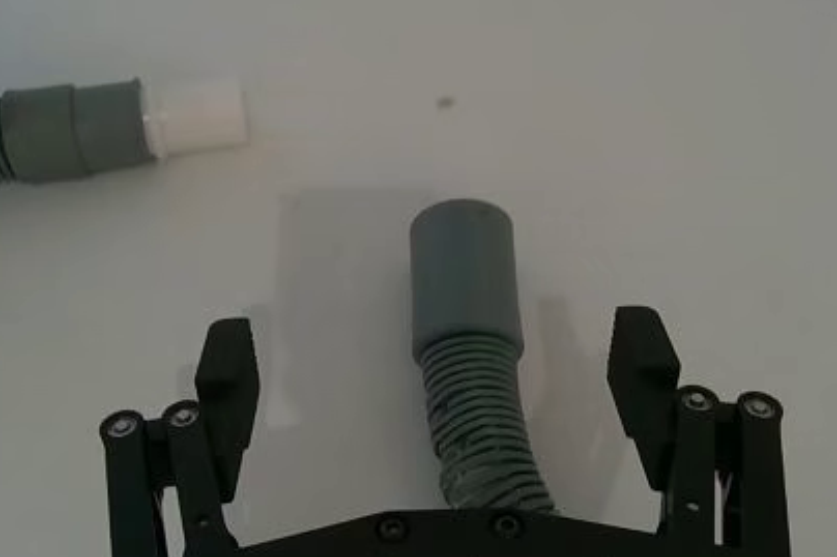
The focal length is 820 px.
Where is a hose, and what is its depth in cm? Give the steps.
Location: (479, 435)
Edge pixels: (419, 369), (522, 353)
Size in the image = √((522 - 419)² + (369 - 353)²) = 104 px
Real size ≈ 2.3 cm
Depth = focal length · real size / size in the image = 820 · 2.3 / 104 = 18.1 cm
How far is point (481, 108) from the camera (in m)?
0.257
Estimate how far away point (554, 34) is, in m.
0.274
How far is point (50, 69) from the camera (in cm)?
26.1
